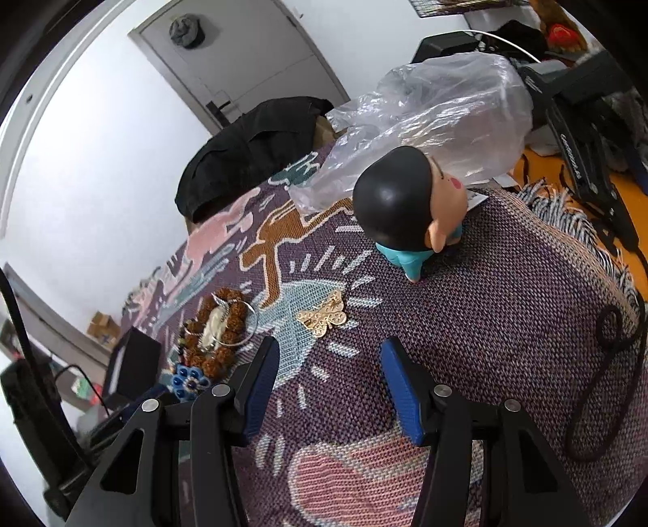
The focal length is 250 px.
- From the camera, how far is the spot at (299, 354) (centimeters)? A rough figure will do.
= 19
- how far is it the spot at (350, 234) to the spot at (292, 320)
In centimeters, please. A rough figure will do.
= 10
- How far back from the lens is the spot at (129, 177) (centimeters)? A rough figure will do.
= 126
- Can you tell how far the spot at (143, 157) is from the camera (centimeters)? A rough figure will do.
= 122
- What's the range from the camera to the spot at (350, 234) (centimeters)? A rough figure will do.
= 25
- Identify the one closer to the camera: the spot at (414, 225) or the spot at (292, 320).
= spot at (414, 225)
